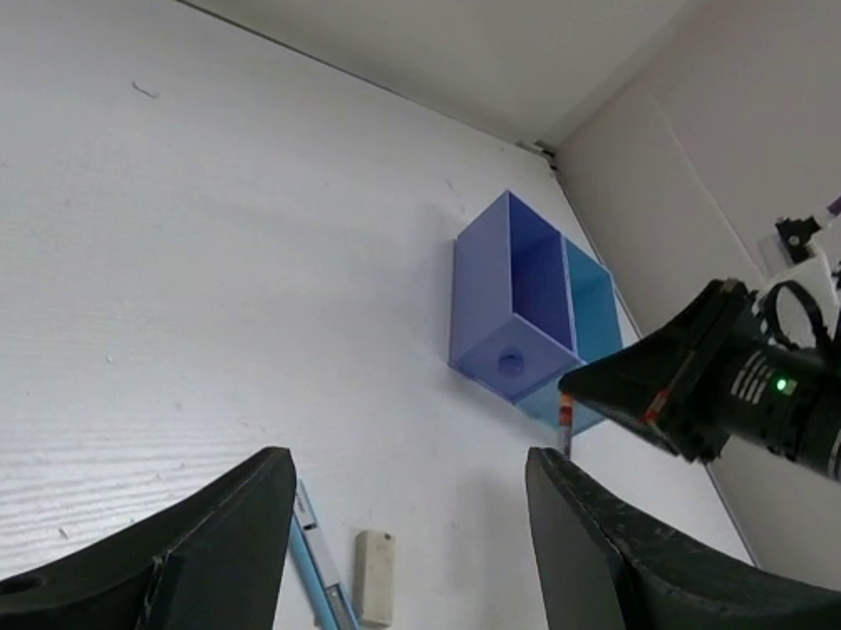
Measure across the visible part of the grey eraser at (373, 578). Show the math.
Actual span ~ 5.3 cm
Opposite edges: (372, 627), (375, 532)
Apparent span = sqrt((375 - 372)**2 + (627 - 532)**2) = 95 px
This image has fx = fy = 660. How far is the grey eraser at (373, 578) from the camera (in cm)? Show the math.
Distance from the camera = focal length * actual span / apparent span = 660 * 5.3 / 95 = 36.8 cm
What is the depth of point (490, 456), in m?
0.504
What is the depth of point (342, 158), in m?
0.568
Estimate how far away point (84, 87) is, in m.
0.410
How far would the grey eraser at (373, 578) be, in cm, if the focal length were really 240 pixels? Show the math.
Distance from the camera = focal length * actual span / apparent span = 240 * 5.3 / 95 = 13.4 cm
